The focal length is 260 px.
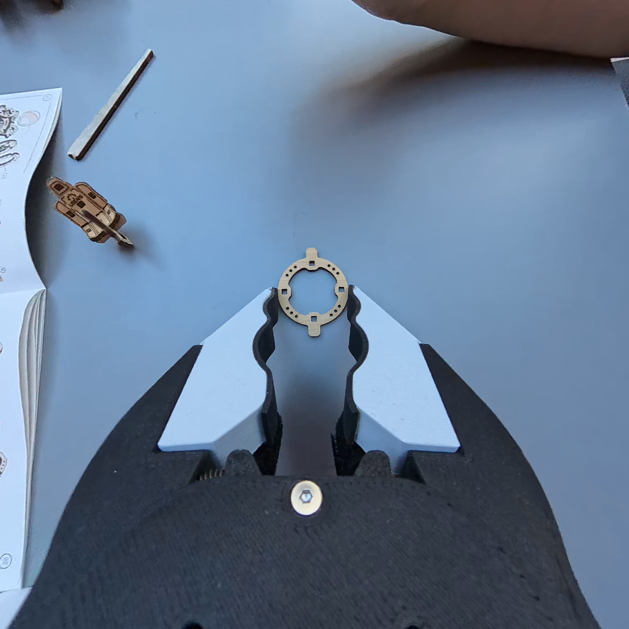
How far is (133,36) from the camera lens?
19.3 cm

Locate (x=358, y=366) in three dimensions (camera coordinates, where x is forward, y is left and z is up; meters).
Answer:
(0.087, -0.015, -0.017)

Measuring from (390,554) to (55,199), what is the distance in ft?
0.811

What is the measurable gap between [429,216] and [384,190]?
0.107 feet

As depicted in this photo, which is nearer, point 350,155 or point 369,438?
point 369,438

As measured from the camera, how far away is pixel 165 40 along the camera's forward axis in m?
0.192

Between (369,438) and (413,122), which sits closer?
(369,438)

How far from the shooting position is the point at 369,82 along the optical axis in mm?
182

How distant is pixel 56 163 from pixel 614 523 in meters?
0.381

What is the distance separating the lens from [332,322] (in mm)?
152

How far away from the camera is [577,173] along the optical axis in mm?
166

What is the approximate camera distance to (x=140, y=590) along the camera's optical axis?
4.0 cm

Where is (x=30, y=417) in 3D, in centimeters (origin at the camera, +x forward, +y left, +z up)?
(14.3, 15.4, -5.6)

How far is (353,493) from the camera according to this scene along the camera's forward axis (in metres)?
0.051

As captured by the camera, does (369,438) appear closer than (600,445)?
Yes

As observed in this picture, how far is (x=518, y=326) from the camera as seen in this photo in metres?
0.149

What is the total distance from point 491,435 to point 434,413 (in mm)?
13

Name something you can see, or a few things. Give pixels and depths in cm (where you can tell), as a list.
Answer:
- open booklet (20, 340): 14.3 cm
- grey table (442, 238): 16.0 cm
- small wooden sub-assembly (86, 212): 13.4 cm
- flat wooden ring (295, 314)
- wooden stick (110, 104): 17.9 cm
